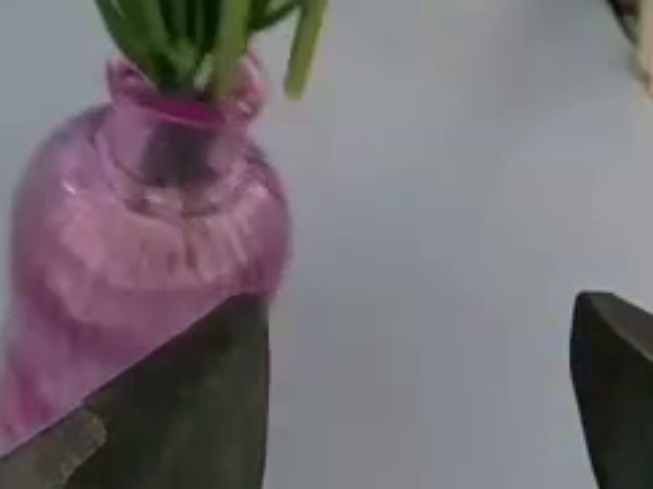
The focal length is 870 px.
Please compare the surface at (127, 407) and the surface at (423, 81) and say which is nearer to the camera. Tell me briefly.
the surface at (127, 407)
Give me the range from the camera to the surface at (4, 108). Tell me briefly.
Around 31.7 cm.
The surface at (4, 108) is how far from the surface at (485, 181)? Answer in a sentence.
I get 19.4 cm.
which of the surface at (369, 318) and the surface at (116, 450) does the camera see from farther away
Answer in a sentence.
The surface at (369, 318) lies farther out.
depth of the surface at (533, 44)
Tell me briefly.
About 45.1 cm from the camera.
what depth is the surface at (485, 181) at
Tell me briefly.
Estimated at 36.9 cm.
